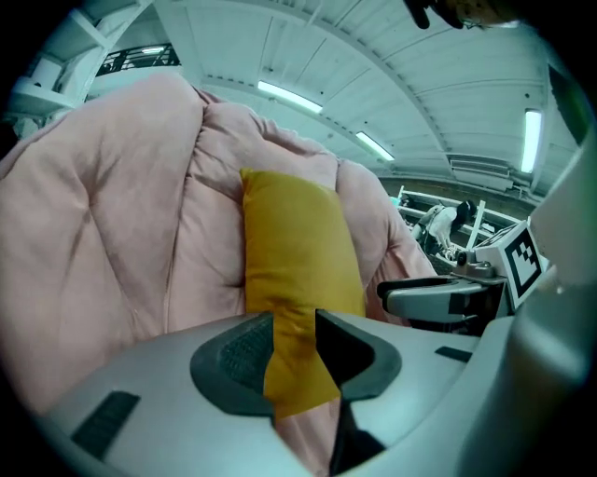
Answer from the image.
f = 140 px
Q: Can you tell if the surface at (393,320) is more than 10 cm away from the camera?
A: Yes.
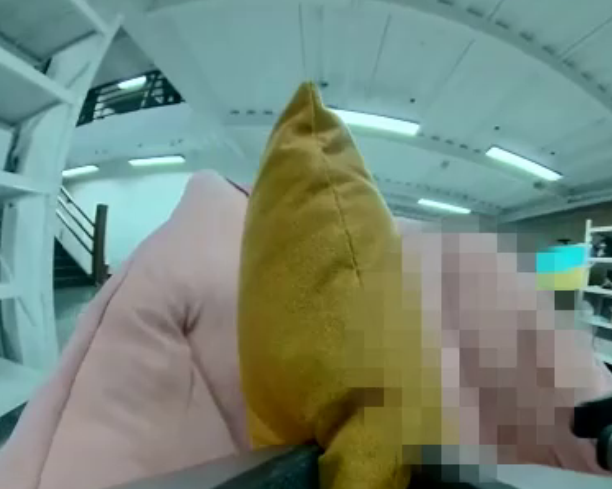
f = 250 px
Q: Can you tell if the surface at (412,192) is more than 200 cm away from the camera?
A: Yes.
